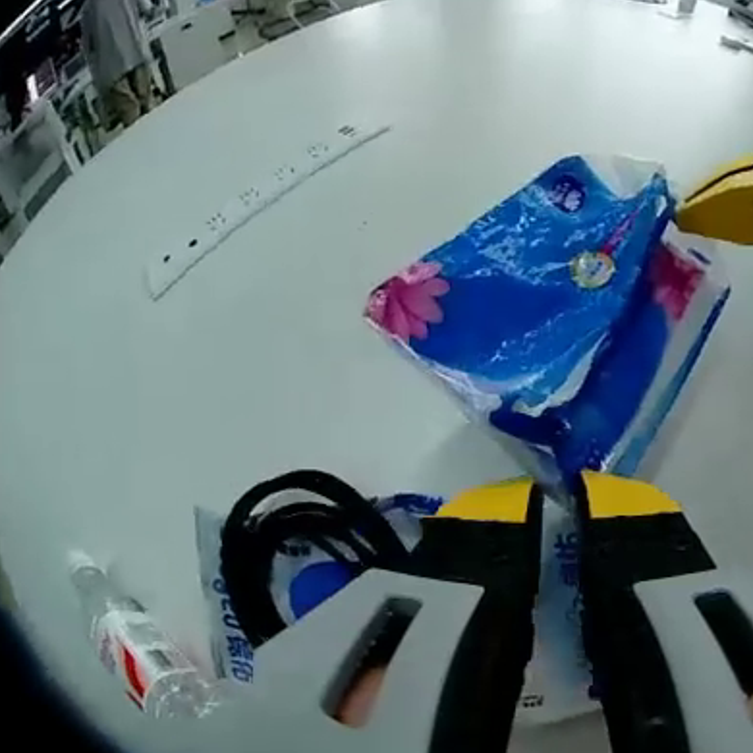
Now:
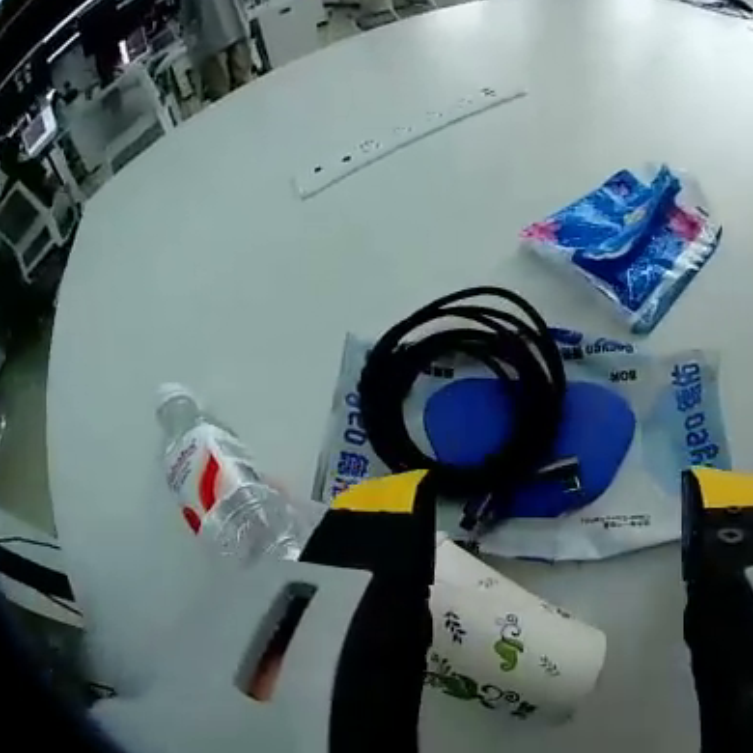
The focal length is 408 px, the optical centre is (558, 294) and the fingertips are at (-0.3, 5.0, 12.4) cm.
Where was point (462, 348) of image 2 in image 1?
[308, 526]
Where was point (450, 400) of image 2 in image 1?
[309, 581]
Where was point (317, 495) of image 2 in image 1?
[221, 673]
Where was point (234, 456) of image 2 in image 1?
[145, 643]
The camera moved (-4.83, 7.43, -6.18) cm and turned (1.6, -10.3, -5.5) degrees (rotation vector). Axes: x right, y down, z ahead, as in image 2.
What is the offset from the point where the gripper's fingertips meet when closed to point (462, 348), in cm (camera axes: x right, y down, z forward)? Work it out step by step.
Match in image 1: (308, 526)
Lens distortion: too large to triangulate
Depth ≈ 22.3 cm
Right of the camera ≈ -5.4 cm
Down from the camera ≈ 3.0 cm
Offset = (right, down, depth) − fingertips = (-5.4, 3.0, 22.3) − (-0.3, 5.0, 12.4) = (-5.1, -2.0, 9.9) cm
Between the fingers? no
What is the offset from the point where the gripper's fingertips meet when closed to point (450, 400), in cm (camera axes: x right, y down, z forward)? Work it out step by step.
Match in image 1: (309, 581)
Lens distortion: too large to triangulate
Depth ≈ 20.6 cm
Right of the camera ≈ -5.7 cm
Down from the camera ≈ 5.7 cm
Offset = (right, down, depth) − fingertips = (-5.7, 5.7, 20.6) − (-0.3, 5.0, 12.4) = (-5.4, 0.7, 8.2) cm
Between the fingers? no
